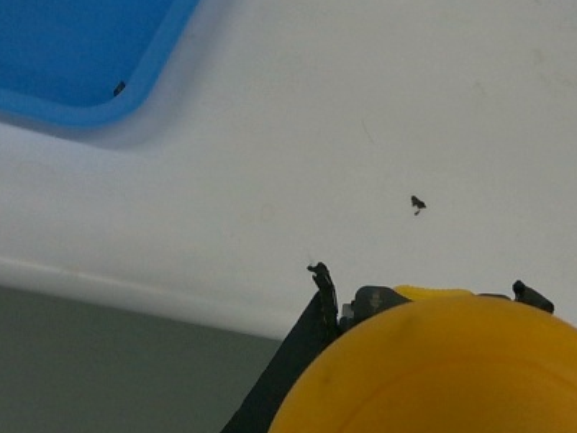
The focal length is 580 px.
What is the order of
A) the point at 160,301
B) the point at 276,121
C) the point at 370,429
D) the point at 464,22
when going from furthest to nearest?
the point at 464,22, the point at 276,121, the point at 160,301, the point at 370,429

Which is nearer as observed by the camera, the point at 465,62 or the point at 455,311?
the point at 455,311

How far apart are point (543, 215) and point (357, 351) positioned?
0.305 m

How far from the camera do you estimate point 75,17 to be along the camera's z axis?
1.218ft

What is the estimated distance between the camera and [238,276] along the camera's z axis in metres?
0.304

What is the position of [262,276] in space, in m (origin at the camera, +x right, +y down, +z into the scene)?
(-0.013, 0.031, 0.305)

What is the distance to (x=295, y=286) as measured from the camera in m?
0.304

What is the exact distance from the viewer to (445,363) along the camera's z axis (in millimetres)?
68

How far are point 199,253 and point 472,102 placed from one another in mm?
206

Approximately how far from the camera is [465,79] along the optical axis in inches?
15.07

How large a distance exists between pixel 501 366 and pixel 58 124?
285 millimetres

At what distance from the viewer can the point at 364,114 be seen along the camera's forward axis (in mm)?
360

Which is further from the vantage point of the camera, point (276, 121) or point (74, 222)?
point (276, 121)

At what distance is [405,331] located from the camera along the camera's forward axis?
2.86 inches

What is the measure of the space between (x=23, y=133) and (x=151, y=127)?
0.066 meters

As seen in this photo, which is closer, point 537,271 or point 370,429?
point 370,429

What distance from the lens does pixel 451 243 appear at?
324 mm

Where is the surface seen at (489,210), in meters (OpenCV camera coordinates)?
(0.121, -0.003, 0.336)

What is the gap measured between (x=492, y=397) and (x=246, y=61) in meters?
0.333

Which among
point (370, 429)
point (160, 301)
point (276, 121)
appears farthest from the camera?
point (276, 121)

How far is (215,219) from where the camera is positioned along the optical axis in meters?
0.318

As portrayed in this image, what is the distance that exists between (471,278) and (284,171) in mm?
123

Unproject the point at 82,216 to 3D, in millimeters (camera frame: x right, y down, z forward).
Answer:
(-105, -1, 313)
